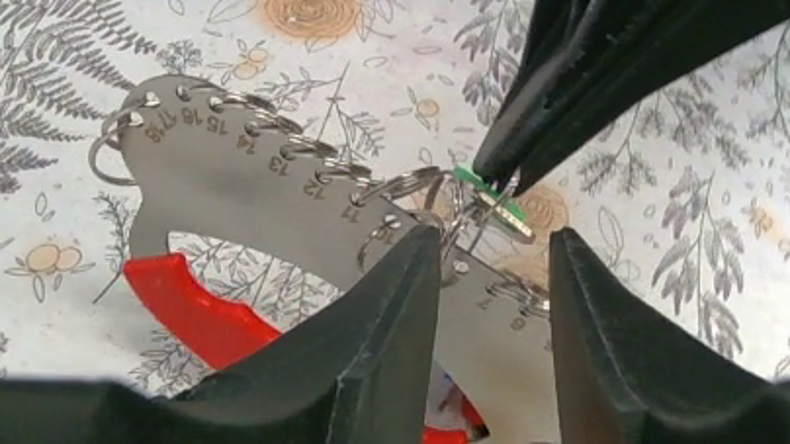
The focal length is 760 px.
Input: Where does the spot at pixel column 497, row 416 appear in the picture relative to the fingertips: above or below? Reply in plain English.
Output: The spot at pixel column 497, row 416 appears below the fingertips in the picture.
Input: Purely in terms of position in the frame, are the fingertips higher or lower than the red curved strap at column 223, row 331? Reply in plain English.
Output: In the frame, the fingertips appear higher than the red curved strap at column 223, row 331.
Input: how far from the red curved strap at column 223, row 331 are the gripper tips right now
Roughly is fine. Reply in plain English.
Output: roughly 0.11m
